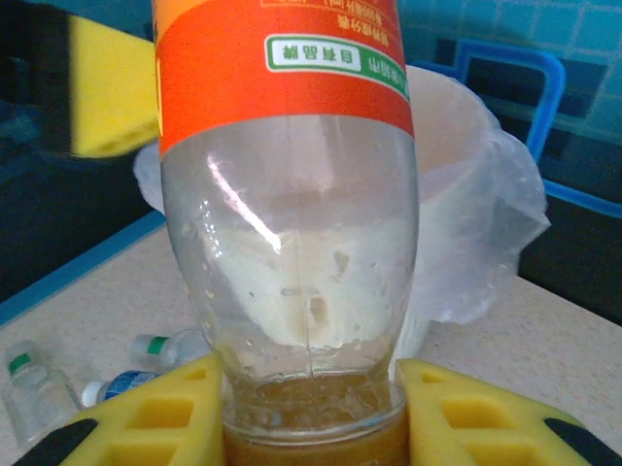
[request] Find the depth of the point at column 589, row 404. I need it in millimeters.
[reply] Approximately 410 mm
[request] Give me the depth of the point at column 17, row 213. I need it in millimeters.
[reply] Approximately 589 mm
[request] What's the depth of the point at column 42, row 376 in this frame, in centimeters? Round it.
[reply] Approximately 51 cm
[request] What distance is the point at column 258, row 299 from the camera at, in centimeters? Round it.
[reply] Approximately 7 cm
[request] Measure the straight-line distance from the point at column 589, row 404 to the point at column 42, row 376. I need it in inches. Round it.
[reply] Approximately 26 in
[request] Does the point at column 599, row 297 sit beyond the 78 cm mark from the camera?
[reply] No
